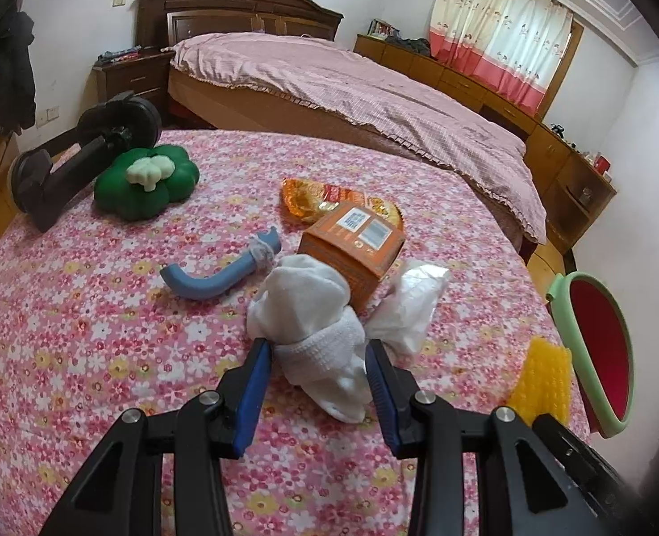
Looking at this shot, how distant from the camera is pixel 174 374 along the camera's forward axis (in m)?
0.114

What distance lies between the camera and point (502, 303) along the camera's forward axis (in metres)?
0.211

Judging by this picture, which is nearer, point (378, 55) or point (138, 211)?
point (138, 211)

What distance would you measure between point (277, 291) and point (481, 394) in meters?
0.150

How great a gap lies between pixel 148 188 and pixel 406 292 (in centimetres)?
18.7

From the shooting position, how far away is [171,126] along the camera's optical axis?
1330mm

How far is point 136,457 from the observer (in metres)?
0.045

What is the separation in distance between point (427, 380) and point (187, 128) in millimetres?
1662

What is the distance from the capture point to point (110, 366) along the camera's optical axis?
0.103 metres

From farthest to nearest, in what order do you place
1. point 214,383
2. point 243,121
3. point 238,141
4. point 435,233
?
1. point 243,121
2. point 238,141
3. point 435,233
4. point 214,383

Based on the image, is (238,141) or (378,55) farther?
(378,55)

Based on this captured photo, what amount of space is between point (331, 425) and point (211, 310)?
0.089m

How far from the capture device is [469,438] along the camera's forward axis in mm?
63

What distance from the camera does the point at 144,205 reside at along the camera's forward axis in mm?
164

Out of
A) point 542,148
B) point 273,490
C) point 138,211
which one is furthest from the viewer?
point 542,148

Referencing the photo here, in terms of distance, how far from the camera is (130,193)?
0.514 feet

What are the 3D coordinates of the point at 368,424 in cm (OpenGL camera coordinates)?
(2.1, -8.0, -12.4)

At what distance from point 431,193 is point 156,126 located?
1.021ft

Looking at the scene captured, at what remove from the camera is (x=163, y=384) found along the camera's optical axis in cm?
10.9

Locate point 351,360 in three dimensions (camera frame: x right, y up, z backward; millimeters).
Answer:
(10, -40, -116)

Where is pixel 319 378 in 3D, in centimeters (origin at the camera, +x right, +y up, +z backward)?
(-0.4, -4.7, -11.2)

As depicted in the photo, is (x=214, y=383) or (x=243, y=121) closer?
(x=214, y=383)

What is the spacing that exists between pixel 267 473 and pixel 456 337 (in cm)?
14.8
